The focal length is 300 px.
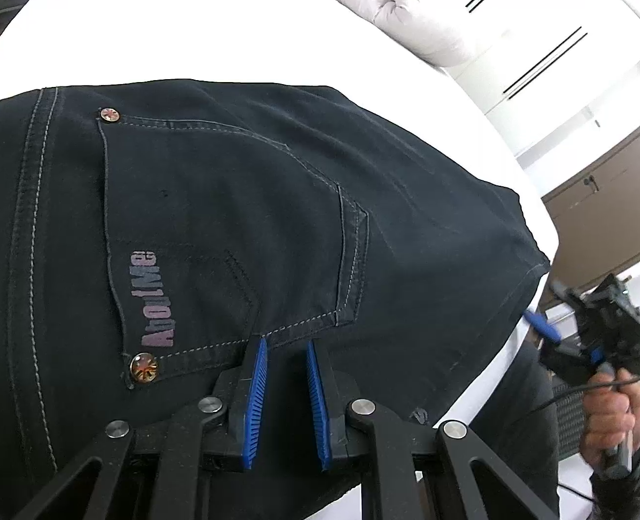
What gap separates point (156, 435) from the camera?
5.8 cm

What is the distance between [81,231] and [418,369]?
0.556ft

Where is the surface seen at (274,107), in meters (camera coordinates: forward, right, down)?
(0.181, -0.027, -0.100)

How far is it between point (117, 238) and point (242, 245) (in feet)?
0.169

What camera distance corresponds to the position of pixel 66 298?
0.240 feet

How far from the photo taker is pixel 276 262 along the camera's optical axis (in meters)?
0.131

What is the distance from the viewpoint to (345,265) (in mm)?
151

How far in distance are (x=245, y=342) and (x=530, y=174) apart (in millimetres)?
2606

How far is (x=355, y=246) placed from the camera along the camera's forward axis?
15.8cm

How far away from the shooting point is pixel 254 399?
7.7cm

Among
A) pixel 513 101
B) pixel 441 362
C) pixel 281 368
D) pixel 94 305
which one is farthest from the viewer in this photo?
pixel 513 101

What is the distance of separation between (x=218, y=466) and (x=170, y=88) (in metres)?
0.176

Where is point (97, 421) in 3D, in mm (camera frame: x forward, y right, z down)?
(65, -67, 49)

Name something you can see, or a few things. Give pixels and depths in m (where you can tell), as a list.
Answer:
- pale quilt (397, 9)
- back pocket (235, 230): 0.126 m
- metal rivet (143, 366): 0.083 m
- white bed (196, 43)
- brown cupboard (614, 200)

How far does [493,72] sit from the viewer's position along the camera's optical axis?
1.701 meters

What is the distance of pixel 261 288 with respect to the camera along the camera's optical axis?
0.123 m

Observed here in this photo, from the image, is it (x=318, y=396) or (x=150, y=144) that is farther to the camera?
(x=150, y=144)

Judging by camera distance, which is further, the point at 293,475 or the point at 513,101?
the point at 513,101
